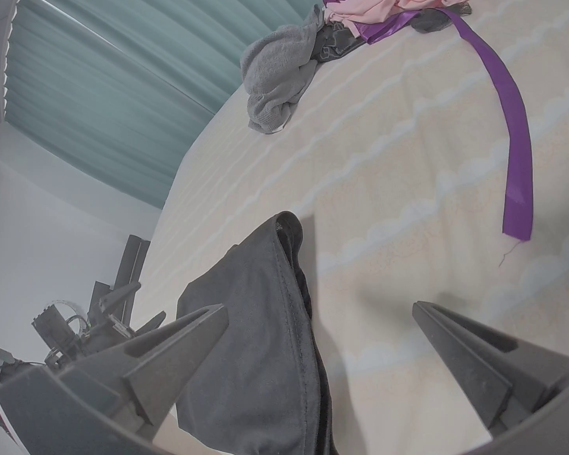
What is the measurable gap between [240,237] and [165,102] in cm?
174.7

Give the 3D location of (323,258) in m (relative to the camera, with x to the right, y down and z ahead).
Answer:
(0.032, 0.026, 0.166)

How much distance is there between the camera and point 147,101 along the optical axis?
133.8cm

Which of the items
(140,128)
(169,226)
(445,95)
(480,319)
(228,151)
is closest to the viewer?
(480,319)

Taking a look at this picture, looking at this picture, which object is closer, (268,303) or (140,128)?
(268,303)

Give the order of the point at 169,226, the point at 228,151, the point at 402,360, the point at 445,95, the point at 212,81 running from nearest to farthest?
the point at 402,360 → the point at 445,95 → the point at 228,151 → the point at 169,226 → the point at 212,81

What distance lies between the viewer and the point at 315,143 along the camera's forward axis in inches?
9.13

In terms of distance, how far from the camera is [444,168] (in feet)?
0.357

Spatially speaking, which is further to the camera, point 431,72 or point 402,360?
point 431,72

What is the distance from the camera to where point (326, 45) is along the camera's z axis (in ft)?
0.954

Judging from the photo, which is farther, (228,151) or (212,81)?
(212,81)

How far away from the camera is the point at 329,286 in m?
0.152

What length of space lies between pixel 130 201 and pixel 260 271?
9.219 feet

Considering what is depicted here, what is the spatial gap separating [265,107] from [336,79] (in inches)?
4.81

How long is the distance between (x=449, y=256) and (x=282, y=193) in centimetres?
18.9

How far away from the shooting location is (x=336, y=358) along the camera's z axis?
0.127 metres

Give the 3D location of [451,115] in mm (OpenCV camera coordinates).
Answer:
(129, -87, 112)

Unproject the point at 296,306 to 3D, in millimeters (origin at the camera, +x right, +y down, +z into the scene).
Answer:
(8, 61, 153)

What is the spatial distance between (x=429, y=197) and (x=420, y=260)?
0.043 meters

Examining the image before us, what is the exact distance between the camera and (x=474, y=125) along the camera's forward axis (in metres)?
0.096

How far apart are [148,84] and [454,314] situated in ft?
6.496

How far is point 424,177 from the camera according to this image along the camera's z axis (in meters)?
0.119

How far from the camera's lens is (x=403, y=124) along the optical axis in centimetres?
14.5
